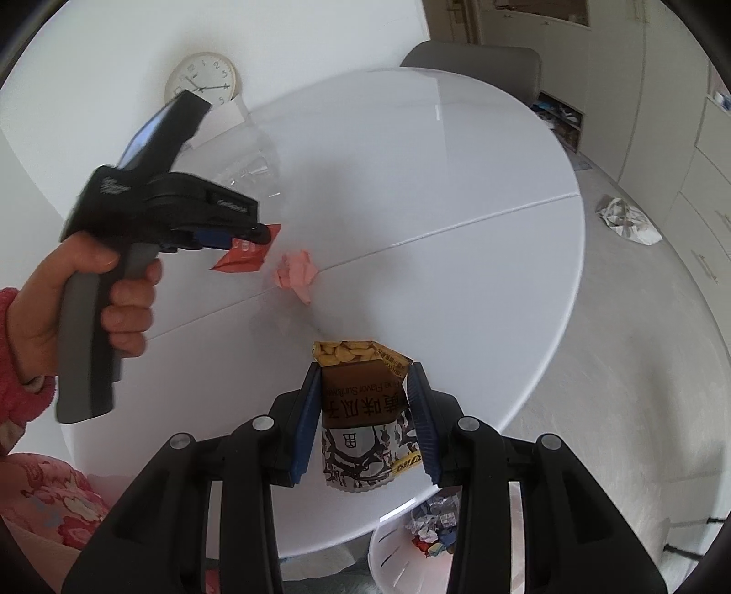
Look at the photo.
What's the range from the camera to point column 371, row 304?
22.5 centimetres

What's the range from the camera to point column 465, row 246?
23.3 centimetres

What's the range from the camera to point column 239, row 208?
15.7 centimetres

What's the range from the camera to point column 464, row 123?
35.3 centimetres

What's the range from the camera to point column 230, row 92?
58.1 centimetres

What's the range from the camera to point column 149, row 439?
20.4 centimetres

